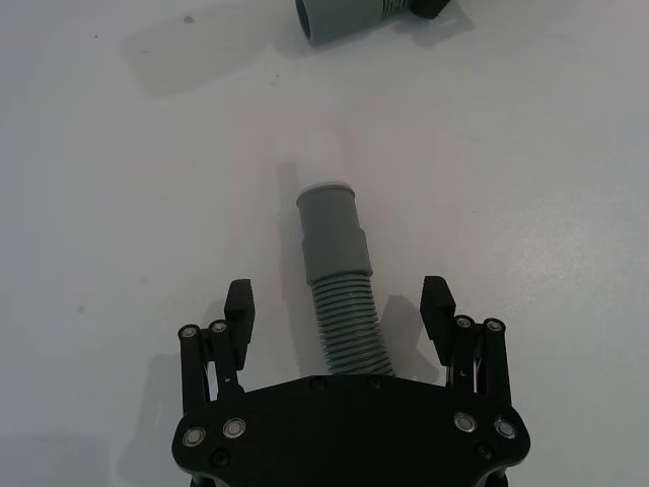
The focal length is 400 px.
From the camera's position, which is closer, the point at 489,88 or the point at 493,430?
the point at 493,430

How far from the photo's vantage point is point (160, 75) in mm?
236

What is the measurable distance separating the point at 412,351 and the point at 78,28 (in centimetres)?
27.2

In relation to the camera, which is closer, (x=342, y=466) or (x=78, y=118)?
(x=342, y=466)

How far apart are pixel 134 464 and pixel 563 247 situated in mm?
219

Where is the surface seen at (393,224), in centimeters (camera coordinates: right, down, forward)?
(3.4, -0.6, 20.0)

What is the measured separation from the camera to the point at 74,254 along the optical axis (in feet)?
0.59

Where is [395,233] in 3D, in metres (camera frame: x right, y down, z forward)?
(0.034, -0.002, 0.197)

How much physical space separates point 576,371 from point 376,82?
7.65 inches

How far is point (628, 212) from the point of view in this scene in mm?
223

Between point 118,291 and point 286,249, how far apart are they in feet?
0.26

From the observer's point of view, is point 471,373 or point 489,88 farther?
point 489,88

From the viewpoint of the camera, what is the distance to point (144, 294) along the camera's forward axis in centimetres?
17.8

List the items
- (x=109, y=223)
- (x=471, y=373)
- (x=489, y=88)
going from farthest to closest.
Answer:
(x=489, y=88) > (x=109, y=223) > (x=471, y=373)

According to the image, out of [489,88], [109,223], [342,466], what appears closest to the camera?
[342,466]

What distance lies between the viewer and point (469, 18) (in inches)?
11.96

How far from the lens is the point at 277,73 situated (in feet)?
0.81

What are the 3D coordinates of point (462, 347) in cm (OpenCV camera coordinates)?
(4.8, 3.9, 14.1)

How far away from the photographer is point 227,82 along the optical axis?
240 mm

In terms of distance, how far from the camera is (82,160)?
0.658 feet

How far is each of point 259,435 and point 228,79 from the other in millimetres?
208

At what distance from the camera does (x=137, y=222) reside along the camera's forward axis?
0.630ft

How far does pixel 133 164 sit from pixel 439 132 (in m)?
0.17
